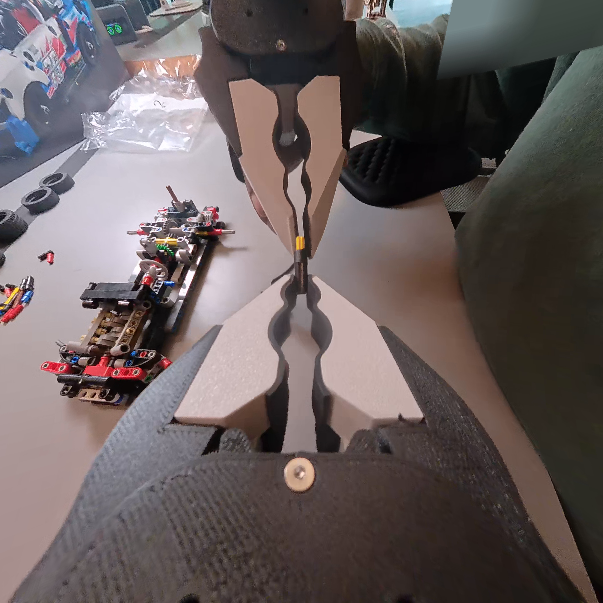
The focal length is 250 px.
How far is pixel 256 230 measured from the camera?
312 millimetres

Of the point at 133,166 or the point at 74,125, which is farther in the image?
the point at 74,125

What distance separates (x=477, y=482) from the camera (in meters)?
0.053

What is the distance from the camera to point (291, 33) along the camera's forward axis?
137 mm

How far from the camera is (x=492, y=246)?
0.673 ft

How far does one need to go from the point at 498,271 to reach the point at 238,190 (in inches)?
12.65

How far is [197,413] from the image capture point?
65 mm

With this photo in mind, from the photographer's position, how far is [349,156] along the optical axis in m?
0.347

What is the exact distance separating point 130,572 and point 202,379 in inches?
1.58

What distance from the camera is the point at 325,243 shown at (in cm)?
28.8

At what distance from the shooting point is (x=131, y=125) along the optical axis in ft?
1.527

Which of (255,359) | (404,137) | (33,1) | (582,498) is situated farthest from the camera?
(33,1)

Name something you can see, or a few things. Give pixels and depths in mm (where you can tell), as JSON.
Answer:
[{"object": "table", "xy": [375, 248], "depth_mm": 278}, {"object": "clear plastic bag", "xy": [147, 114]}, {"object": "yellow connector", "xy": [299, 243], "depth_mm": 141}]

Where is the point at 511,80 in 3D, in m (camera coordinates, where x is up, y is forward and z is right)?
(0.218, 0.250, 0.208)

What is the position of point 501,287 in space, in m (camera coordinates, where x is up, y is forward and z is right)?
(0.011, 0.195, 0.154)

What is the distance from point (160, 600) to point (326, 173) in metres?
0.162

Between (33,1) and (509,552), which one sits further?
(33,1)

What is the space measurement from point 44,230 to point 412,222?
1.603 ft
